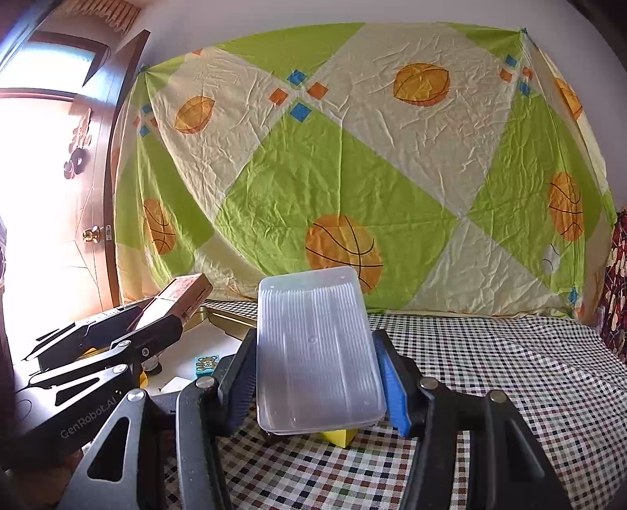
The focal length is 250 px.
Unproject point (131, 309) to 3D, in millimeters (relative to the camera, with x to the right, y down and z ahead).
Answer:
(-139, 39, 148)

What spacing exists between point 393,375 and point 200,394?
0.067 metres

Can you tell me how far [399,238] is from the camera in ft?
1.466

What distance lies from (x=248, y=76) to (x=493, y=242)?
0.669m

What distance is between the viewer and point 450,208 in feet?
1.362

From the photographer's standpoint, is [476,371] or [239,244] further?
[239,244]

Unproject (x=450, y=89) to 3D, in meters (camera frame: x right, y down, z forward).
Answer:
(0.288, -0.359, 0.380)

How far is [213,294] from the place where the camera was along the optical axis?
59.5 cm

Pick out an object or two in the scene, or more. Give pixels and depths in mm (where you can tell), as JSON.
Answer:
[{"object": "clear plastic case", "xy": [316, 351]}, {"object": "checked tablecloth", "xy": [492, 374], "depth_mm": 241}]

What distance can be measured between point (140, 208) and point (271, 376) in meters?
0.746

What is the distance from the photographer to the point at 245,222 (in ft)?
1.721

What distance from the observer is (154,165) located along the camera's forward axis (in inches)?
22.63

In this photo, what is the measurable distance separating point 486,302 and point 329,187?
1.303ft

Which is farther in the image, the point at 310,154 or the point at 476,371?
the point at 310,154

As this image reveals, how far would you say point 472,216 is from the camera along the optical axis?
403 millimetres

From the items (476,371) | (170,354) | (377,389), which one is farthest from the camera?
(170,354)

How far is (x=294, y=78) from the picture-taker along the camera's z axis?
45.7cm

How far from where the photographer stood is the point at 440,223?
424 mm
